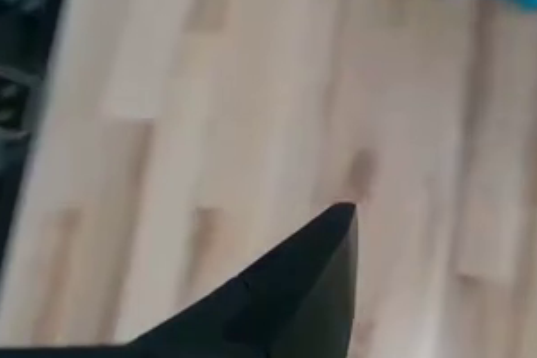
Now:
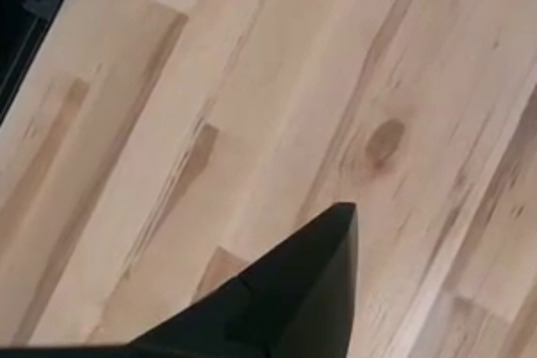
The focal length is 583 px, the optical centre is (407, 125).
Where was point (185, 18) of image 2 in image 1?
[152, 126]
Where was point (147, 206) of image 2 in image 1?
[168, 298]
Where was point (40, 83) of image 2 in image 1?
[32, 223]
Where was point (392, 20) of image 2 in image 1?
[334, 72]
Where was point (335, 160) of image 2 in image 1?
[323, 201]
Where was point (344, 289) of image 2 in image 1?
on the gripper
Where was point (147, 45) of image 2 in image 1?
[126, 158]
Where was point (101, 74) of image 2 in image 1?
[89, 197]
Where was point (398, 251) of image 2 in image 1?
[400, 258]
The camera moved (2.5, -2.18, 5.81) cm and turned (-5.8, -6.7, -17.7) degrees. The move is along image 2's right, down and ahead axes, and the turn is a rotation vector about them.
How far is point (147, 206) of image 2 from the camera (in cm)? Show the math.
Same point in image 1: (168, 298)
Lens distortion: small
Corrected for the turn = (168, 298) rotated by (5.8, 6.7, 17.7) degrees = (217, 165)
Shift in x = 217 − 147 = 70 px
Pixels from centre = 217 − 407 = -190 px
Depth = (focal length × move right − pixels from centre × move ahead) ÷ shift = (583 × 2.5 − (-190) × 5.81) ÷ 70 = (1457.5 − (-1103.9)) ÷ 70 = 2561.4 ÷ 70 = 36.6 cm
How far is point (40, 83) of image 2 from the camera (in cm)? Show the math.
Same point in image 1: (32, 223)
Lens distortion: small
Corrected for the turn = (32, 223) rotated by (5.8, 6.7, 17.7) degrees = (120, 59)
Shift in x = 120 − 40 = 80 px
Pixels from centre = 120 − 407 = -287 px
Depth = (focal length × move right − pixels from centre × move ahead) ÷ shift = (583 × 2.5 − (-287) × 5.81) ÷ 80 = (1457.5 − (-1667.47)) ÷ 80 = 3124.97 ÷ 80 = 39.1 cm
